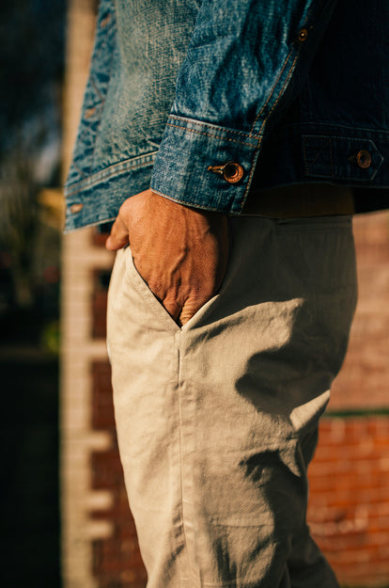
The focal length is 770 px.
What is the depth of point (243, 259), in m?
0.69
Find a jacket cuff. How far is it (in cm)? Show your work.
Pixel: (205, 165)
Opposite edges: (157, 155), (252, 175)
Span in the image = sqrt((252 - 157)^2 + (175 - 155)^2) = 97 px
True span: about 8.3 cm
Depth = focal length * true span / span in the image = 770 * 8.3 / 97 = 65.9 cm
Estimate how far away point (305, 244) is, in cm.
72.6
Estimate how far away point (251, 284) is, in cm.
70.6
